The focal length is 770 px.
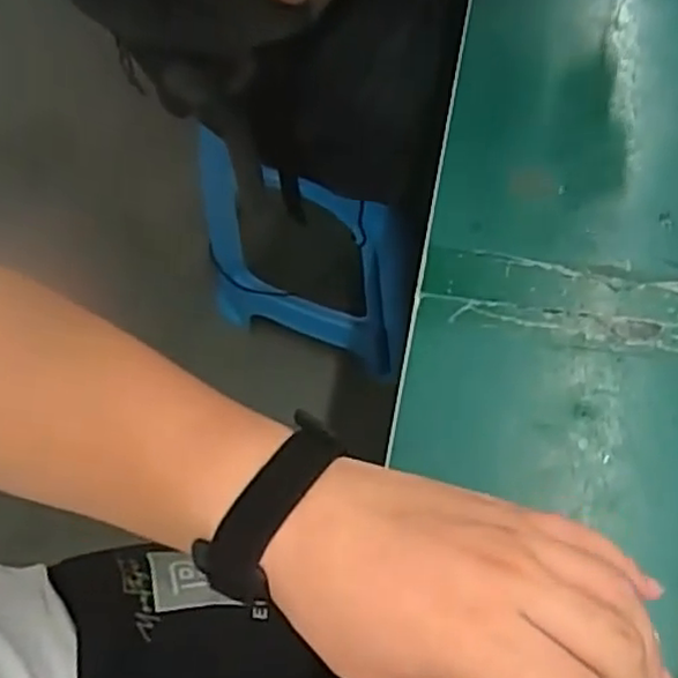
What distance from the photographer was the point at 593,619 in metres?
0.269

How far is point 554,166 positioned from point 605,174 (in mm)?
34

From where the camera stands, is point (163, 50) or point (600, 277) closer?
point (600, 277)

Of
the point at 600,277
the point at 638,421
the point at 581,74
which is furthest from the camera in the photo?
the point at 581,74

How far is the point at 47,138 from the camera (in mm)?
1649

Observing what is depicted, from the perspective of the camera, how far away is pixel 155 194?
5.579ft

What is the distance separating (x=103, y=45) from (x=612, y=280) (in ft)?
4.770

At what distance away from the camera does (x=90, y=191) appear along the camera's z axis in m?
1.673

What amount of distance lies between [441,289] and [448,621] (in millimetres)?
240

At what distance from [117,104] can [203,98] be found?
963 mm

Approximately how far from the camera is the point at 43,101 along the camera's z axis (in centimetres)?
162.5

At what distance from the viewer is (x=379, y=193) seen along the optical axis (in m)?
0.798

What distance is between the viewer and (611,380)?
420 millimetres

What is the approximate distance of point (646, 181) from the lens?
482 millimetres

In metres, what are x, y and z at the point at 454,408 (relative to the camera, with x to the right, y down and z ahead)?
(0.067, 0.040, 0.429)

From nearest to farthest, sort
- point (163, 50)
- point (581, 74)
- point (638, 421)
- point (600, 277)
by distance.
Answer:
point (638, 421) < point (600, 277) < point (581, 74) < point (163, 50)

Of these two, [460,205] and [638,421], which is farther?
[460,205]

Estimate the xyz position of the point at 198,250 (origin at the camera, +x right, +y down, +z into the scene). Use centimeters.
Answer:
(-28.3, -18.6, 172.3)

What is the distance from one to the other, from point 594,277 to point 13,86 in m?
1.454

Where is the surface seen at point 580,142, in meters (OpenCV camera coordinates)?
(0.165, -0.132, 0.505)

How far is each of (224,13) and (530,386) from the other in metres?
0.383

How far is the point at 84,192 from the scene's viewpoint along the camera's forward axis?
1.672 meters

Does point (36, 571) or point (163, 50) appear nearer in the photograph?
point (36, 571)
